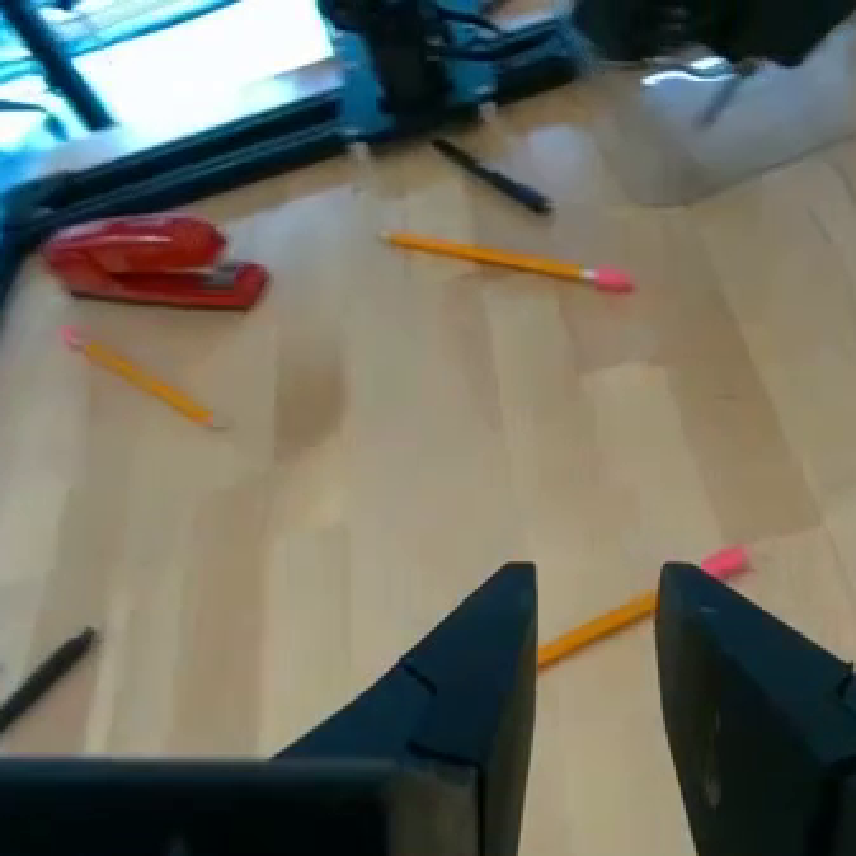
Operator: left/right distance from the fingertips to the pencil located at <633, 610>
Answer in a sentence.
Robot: To be in line with the pencil located at <633, 610>, the fingertips should slide 3.8 centimeters right.
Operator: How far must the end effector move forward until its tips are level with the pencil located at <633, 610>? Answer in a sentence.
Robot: In the pointing direction, the distance still to close between the jaws and the pencil located at <633, 610> is 23.5 centimeters.
